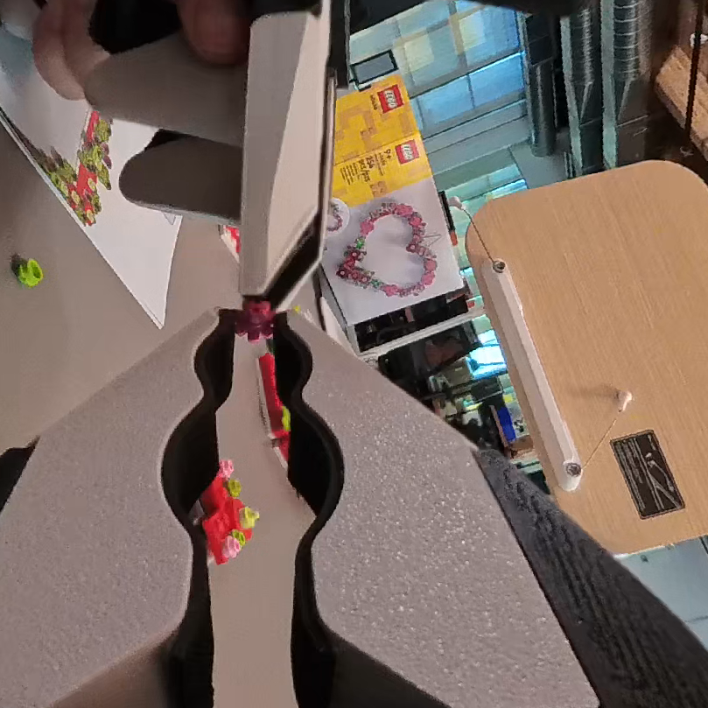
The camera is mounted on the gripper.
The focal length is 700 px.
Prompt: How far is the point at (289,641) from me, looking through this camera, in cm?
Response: The camera is 30.6 centimeters from the point at (289,641).

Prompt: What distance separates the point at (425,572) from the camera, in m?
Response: Depth: 0.079 meters.

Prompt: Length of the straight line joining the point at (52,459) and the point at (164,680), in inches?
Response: About 1.4 inches, straight-line.

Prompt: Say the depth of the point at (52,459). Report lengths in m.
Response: That's 0.089 meters.

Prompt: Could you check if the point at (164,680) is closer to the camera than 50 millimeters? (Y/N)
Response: N

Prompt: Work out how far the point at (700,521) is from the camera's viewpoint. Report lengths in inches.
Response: Somewhere near 24.9 inches.

